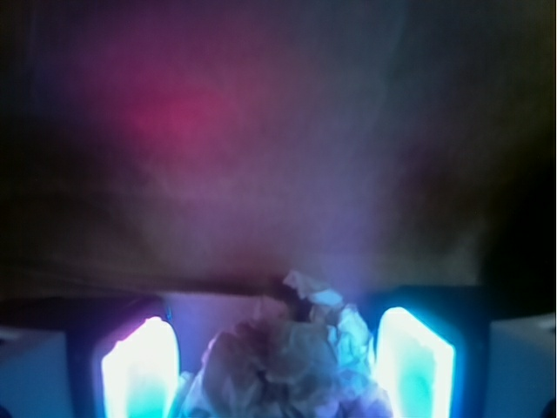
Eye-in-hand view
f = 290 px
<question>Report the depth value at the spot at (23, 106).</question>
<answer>9.8 centimeters</answer>
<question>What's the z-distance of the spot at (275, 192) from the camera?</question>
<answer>10.3 centimeters</answer>
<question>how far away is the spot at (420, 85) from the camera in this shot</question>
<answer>9.7 centimeters</answer>
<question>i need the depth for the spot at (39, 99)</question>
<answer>9.7 centimeters</answer>
